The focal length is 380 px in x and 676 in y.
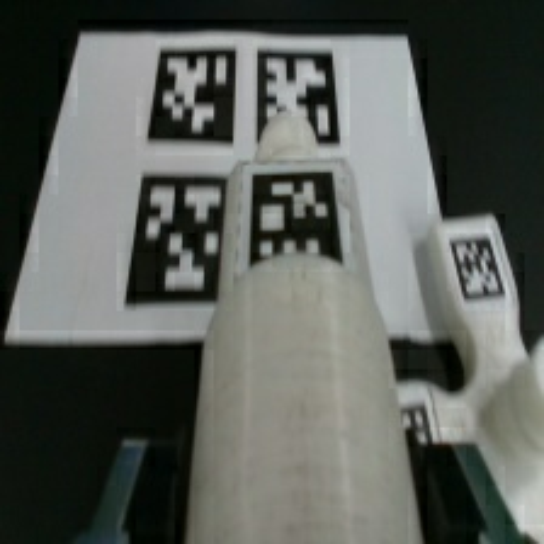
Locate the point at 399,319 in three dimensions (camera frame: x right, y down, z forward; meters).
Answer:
(0.059, 0.014, 0.182)

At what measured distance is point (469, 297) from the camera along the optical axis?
177 mm

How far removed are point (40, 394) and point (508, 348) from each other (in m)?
0.204

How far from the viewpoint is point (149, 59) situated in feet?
0.786

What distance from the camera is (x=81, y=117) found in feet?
0.726

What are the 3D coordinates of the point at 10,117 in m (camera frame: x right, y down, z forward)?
(-0.152, -0.048, 0.220)

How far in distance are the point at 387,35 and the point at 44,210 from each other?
0.212 metres

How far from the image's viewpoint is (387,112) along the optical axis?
0.229m

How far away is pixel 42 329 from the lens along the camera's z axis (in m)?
0.176

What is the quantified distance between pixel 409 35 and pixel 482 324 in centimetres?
13.0

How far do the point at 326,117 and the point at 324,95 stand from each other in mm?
11

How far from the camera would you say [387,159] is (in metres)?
0.216

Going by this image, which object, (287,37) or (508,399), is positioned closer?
(508,399)

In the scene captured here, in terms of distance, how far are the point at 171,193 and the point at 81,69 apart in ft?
0.275

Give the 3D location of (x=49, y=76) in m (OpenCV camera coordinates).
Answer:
(-0.137, -0.065, 0.233)

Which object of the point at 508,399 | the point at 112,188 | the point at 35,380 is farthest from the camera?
the point at 112,188

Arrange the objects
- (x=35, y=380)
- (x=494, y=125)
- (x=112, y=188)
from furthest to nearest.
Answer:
(x=494, y=125)
(x=112, y=188)
(x=35, y=380)

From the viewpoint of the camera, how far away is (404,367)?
0.174 m

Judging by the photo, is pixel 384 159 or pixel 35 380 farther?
pixel 384 159

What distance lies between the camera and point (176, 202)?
0.202m

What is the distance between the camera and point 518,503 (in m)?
0.152

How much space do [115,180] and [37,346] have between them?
0.060 metres

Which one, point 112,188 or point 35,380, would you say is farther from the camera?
point 112,188
